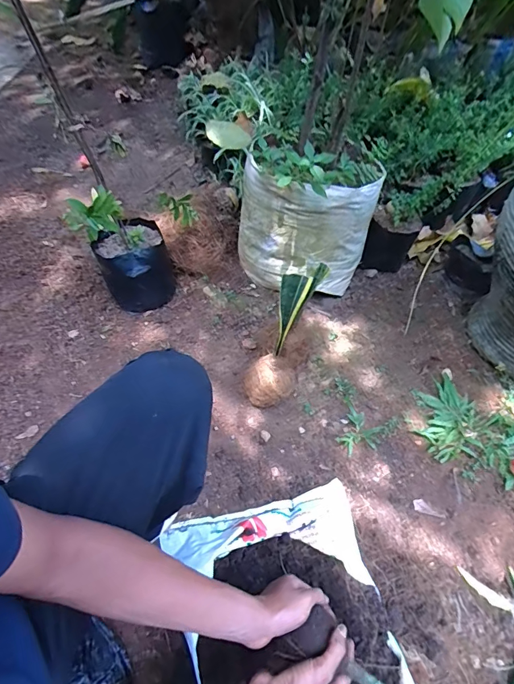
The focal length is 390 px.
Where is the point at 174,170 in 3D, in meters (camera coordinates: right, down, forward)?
(-0.256, -0.525, 1.276)

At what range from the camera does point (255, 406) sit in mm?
825

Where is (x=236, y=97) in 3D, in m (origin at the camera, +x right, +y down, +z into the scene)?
(-0.065, -0.759, 1.317)

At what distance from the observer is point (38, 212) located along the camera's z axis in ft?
3.613

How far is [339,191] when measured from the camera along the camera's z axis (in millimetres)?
819

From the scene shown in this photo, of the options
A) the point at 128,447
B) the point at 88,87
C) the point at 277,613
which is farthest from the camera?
the point at 88,87

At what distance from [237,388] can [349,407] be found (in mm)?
249

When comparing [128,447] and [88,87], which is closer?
[128,447]

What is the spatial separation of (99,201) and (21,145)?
91.6cm

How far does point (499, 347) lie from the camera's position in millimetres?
895

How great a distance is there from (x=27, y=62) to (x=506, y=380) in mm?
1812

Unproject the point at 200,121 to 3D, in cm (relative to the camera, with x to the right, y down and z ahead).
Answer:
(-16.8, -64.8, 123.9)

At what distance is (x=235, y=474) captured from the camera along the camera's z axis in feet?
2.471

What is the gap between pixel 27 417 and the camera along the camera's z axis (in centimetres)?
78.0

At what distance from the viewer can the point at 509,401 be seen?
858 millimetres

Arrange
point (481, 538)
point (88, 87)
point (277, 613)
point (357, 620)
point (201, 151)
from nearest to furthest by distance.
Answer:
point (277, 613) < point (357, 620) < point (481, 538) < point (201, 151) < point (88, 87)

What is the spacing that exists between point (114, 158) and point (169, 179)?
0.194m

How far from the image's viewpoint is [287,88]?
4.075 feet

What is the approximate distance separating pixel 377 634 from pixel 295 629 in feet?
0.690

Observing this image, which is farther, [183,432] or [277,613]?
[277,613]

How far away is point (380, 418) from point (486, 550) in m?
0.304

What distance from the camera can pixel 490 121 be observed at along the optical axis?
1163 mm

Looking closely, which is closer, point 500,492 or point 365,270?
point 500,492
